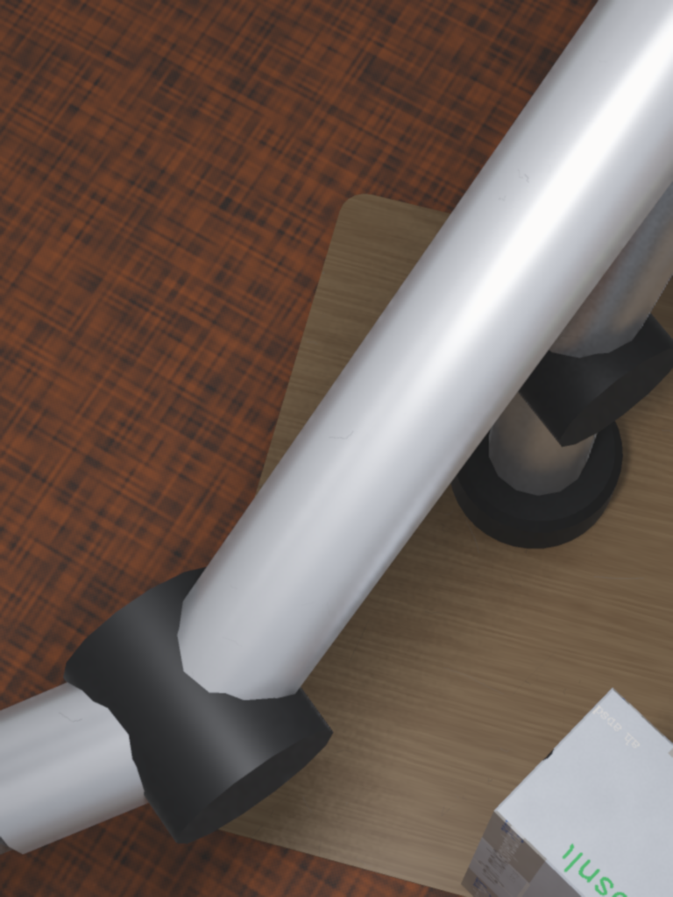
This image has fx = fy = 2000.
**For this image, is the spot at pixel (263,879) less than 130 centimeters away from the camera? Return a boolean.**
true

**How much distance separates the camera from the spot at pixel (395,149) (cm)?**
roughly 100.4 centimeters

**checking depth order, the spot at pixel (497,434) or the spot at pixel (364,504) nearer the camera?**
the spot at pixel (364,504)

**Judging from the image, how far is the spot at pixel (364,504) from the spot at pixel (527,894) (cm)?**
roughly 24.9 centimeters

